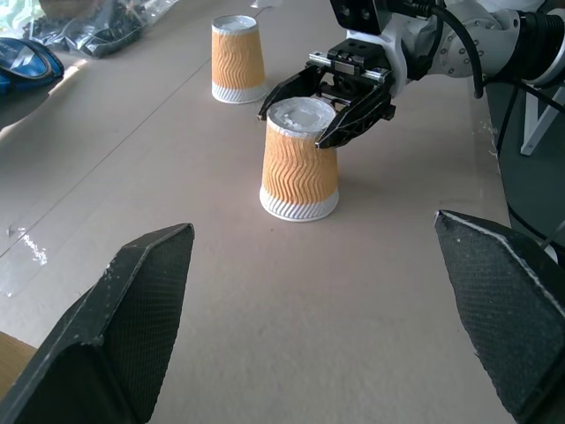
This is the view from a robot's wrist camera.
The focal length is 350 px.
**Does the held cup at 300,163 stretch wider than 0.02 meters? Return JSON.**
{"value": true}

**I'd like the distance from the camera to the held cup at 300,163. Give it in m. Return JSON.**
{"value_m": 0.265}

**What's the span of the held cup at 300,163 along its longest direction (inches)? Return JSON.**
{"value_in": 4.0}

